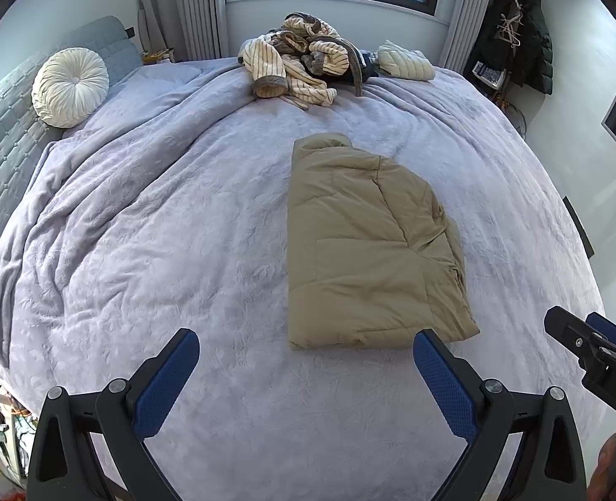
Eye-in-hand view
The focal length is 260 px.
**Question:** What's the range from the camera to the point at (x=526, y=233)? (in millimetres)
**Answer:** approx. 527mm

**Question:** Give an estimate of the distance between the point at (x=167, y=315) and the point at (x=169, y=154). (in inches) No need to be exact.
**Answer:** approx. 17in

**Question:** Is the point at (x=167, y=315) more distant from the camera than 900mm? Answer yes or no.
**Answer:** no

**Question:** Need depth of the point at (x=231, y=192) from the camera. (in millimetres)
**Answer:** approx. 566mm

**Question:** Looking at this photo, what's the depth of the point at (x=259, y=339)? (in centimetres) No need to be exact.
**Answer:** approx. 39cm

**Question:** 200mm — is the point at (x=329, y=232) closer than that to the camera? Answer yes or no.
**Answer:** no

